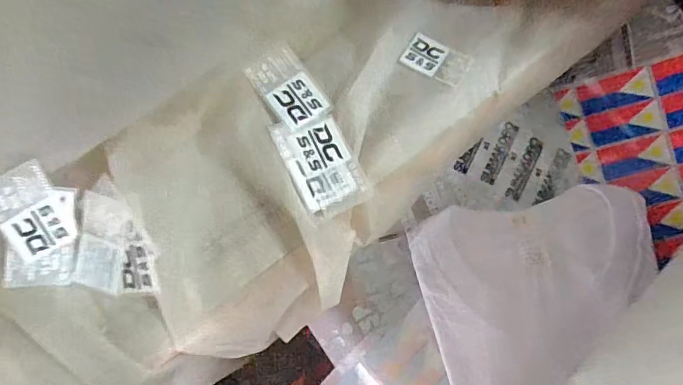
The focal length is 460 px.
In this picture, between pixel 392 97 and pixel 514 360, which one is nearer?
pixel 392 97

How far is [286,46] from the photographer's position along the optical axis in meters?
0.358

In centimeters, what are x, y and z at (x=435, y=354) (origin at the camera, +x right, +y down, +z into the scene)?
(8.6, 14.9, 42.1)

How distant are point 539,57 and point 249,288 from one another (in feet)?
0.934

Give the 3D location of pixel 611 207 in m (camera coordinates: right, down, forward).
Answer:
(0.245, 0.013, 0.416)

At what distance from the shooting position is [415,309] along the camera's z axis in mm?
433

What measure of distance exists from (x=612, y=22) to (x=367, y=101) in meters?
0.214

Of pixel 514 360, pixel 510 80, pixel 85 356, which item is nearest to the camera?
pixel 85 356

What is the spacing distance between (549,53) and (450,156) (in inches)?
4.38

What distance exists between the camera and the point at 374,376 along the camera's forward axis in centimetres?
44.5

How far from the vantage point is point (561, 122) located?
445 millimetres

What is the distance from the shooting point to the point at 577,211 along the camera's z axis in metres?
0.418

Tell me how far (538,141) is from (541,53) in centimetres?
10.7

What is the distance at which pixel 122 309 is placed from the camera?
1.072 feet

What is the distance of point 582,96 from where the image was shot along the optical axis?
44.4cm

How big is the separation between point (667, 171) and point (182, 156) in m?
0.430

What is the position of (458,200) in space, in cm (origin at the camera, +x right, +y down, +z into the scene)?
(11.4, 0.8, 44.5)

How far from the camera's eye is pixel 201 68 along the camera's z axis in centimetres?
33.5

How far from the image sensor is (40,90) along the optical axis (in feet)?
0.867

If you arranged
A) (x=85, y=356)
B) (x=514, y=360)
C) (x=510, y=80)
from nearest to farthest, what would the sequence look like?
(x=85, y=356)
(x=510, y=80)
(x=514, y=360)

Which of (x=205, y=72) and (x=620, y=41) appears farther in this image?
(x=620, y=41)

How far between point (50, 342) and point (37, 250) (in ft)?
0.207

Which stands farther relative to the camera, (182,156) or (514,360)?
(514,360)
